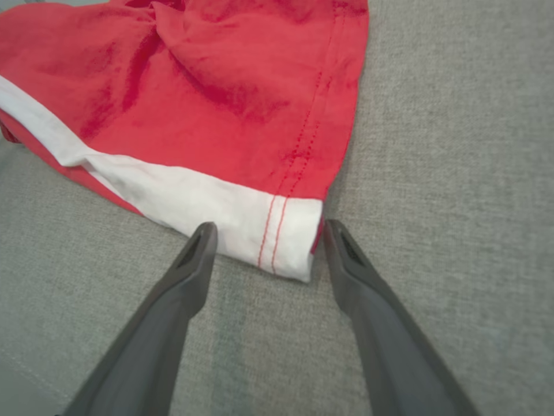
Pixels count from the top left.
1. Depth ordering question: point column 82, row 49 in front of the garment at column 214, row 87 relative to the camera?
No
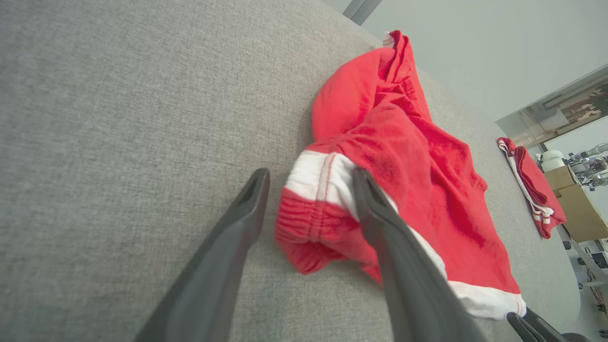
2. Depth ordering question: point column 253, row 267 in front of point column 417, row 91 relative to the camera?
Yes
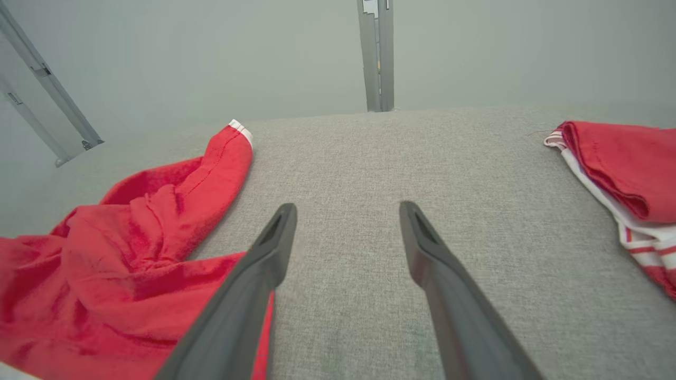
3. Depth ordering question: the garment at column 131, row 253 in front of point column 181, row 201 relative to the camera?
Yes
